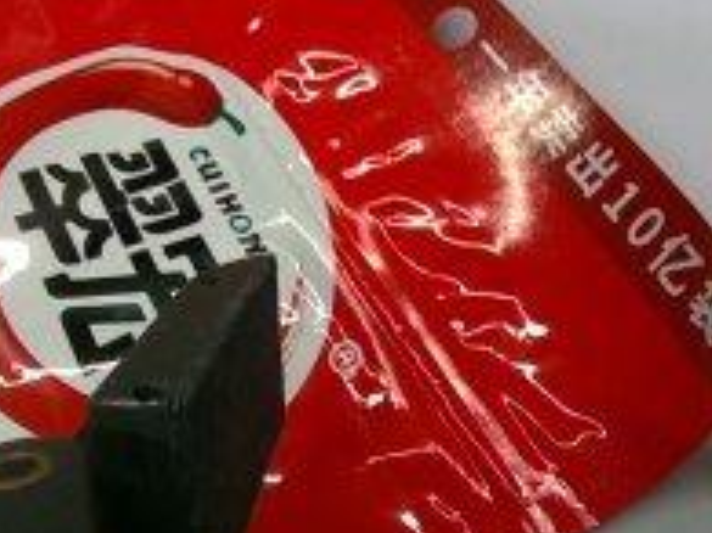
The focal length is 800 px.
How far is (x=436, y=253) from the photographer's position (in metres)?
0.118

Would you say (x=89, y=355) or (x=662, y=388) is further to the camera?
(x=89, y=355)

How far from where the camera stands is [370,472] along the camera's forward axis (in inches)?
4.23

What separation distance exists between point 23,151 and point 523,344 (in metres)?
0.093

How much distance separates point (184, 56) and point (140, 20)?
0.048 feet

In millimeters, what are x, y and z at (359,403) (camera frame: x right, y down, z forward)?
(1, 19, 112)

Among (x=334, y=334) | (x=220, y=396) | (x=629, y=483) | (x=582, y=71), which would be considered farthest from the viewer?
(x=582, y=71)

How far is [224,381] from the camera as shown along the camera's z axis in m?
0.076

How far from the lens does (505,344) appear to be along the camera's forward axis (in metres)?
0.109

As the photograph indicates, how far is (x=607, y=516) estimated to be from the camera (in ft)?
0.316

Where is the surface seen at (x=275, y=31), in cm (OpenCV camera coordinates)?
(-1.4, -4.2, 14.4)

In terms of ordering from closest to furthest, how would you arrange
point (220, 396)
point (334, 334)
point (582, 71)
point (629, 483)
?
point (220, 396) → point (629, 483) → point (334, 334) → point (582, 71)

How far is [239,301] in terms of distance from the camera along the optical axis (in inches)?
3.29

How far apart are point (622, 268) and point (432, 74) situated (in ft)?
0.150

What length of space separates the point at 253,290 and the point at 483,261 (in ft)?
0.133

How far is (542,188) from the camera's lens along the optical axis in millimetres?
115

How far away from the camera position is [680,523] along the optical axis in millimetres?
102

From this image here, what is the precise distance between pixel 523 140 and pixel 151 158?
2.49 inches

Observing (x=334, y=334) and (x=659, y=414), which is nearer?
(x=659, y=414)

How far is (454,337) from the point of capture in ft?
0.368

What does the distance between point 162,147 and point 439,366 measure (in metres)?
0.063

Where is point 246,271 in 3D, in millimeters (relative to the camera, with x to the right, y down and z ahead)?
(-12, 1, 92)

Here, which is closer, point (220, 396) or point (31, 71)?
point (220, 396)
